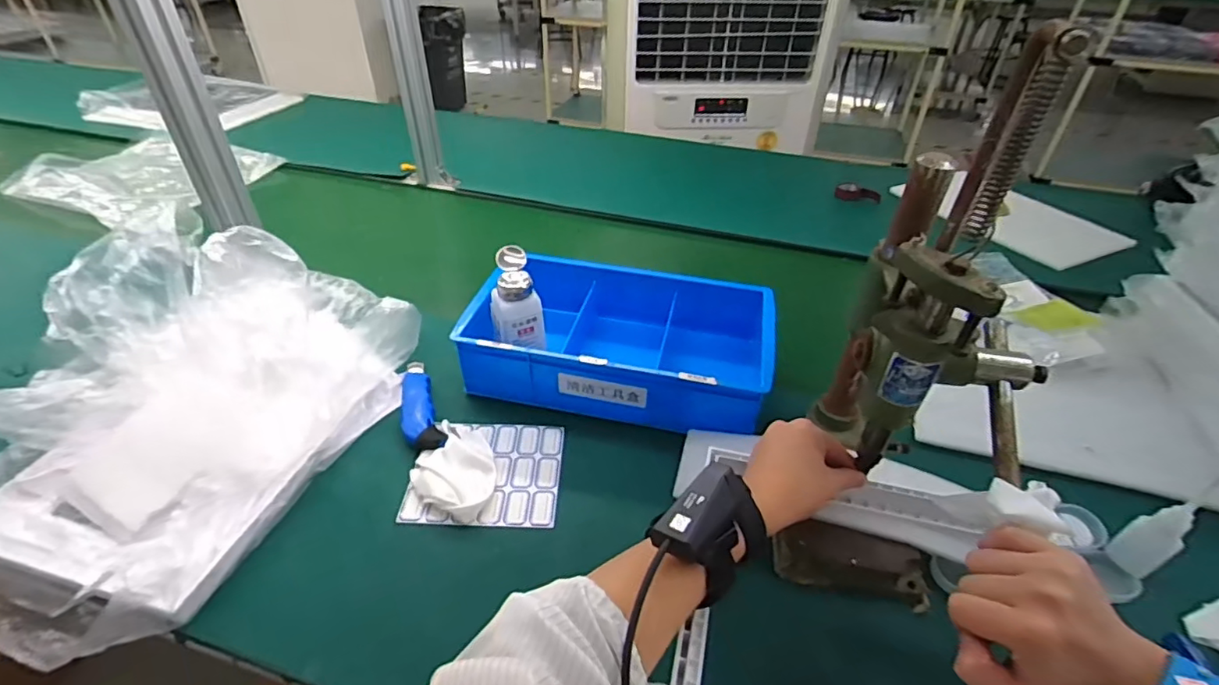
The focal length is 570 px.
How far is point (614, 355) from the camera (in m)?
0.65
